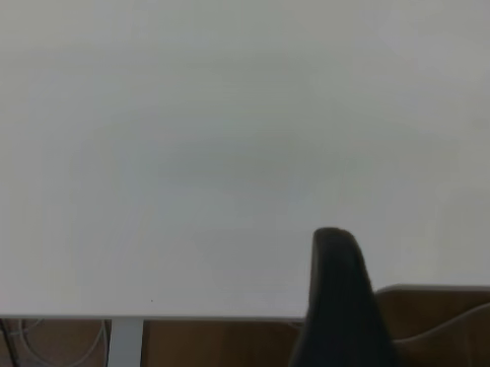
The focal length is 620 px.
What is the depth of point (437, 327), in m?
1.261
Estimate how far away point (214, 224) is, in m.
0.475
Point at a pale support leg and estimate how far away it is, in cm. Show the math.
Position in the image: (132, 344)
Opposite edges: (110, 342), (141, 344)
Size in pixels = √((141 − 110)² + (344 − 342)²) = 31 px
Actual size ≈ 6.0 cm
Depth = focal length × actual size ÷ size in pixels = 620 × 6.0 ÷ 31 = 120.0 cm
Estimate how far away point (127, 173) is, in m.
0.495
